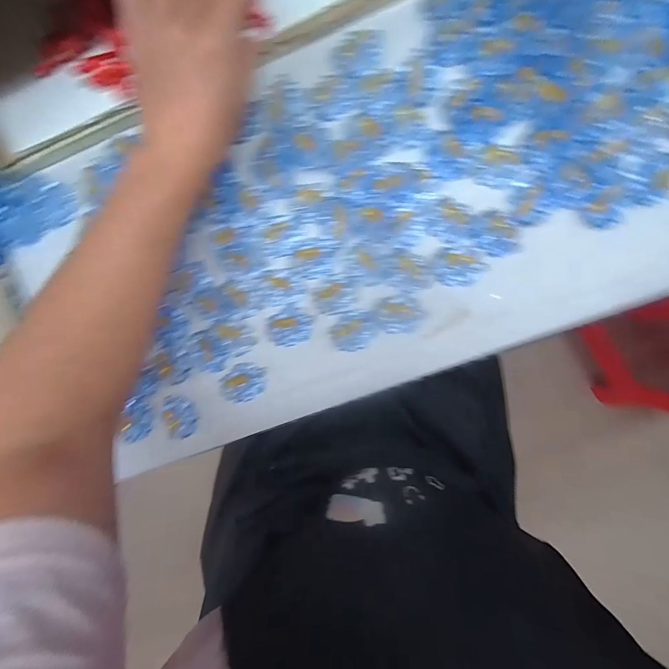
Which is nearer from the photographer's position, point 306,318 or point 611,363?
point 306,318

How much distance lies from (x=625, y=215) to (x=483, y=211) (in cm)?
10.1

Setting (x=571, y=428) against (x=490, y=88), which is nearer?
(x=490, y=88)

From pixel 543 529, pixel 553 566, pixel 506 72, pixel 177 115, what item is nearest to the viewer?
pixel 177 115

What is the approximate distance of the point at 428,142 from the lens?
26.4 centimetres

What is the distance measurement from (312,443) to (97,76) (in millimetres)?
360

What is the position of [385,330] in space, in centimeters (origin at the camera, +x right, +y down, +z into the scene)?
(4.2, -0.3, 28.2)

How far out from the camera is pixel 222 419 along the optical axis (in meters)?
0.30

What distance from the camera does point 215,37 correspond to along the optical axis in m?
0.21

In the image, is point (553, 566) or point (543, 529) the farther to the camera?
point (543, 529)

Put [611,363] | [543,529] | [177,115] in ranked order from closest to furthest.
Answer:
[177,115] → [543,529] → [611,363]

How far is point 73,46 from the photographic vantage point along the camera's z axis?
0.26 metres

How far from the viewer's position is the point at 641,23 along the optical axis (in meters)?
0.24

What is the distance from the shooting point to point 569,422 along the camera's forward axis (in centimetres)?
96.3

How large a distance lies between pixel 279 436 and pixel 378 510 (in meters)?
0.15

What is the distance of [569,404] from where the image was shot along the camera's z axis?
38.01 inches

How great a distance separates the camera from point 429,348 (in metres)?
0.28

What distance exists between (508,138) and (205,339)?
28.3cm

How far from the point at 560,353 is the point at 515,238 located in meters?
0.88

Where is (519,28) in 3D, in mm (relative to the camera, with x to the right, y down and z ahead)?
(130, -215, 243)

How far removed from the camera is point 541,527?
64.2 centimetres

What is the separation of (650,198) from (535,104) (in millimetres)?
109

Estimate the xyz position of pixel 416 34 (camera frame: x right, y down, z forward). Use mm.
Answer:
(60, -221, 255)
